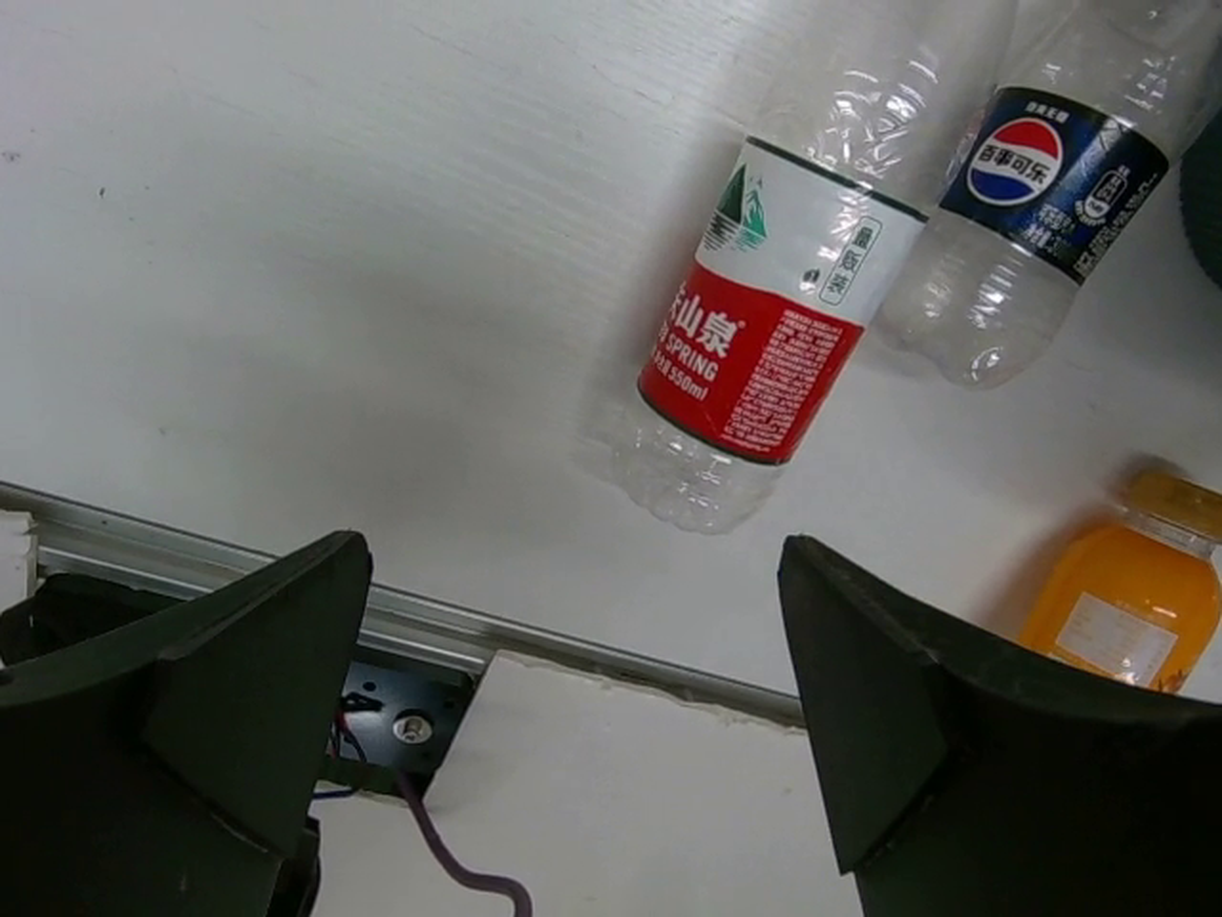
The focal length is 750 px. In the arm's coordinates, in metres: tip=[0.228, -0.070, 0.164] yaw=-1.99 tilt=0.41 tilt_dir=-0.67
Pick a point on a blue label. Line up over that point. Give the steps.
Blue label: at (1054, 176)
Where the gripper would land: (542, 316)
Error right in the image ≈ 0.155 m
Error up in the image ≈ 0.056 m
Image right, in the arm's axes = (cos(yaw), sin(yaw)) = (cos(-1.99), sin(-1.99)) = (-0.407, -0.913)
Image up, in the arm's axes = (-sin(yaw), cos(yaw)) = (0.913, -0.407)
Move = error right × image right + error up × image up = 0.155 × (-0.407, -0.913) + 0.056 × (0.913, -0.407) = (-0.012, -0.164) m
Target = tip + move = (0.228, -0.070) + (-0.012, -0.164) = (0.216, -0.234) m
Length of the move = √((-0.012)² + (-0.164)²) = 0.164 m
Lined up to begin with (within 0.02 m)? 0.164 ≥ 0.02, so no
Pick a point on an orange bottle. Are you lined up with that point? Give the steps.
Orange bottle: at (1131, 602)
Where the gripper would land: (542, 316)
Error right in the image ≈ 0.241 m
Error up in the image ≈ -0.114 m
Image right, in the arm's axes = (cos(yaw), sin(yaw)) = (cos(-1.99), sin(-1.99)) = (-0.407, -0.913)
Image up, in the arm's axes = (-sin(yaw), cos(yaw)) = (0.913, -0.407)
Move = error right × image right + error up × image up = 0.241 × (-0.407, -0.913) + (-0.114) × (0.913, -0.407) = (-0.202, -0.174) m
Target = tip + move = (0.228, -0.070) + (-0.202, -0.174) = (0.026, -0.244) m
Length of the move = √((-0.202)² + (-0.174)²) = 0.267 m
Lined up (within 0.02 m)? 0.267 ≥ 0.02, so no
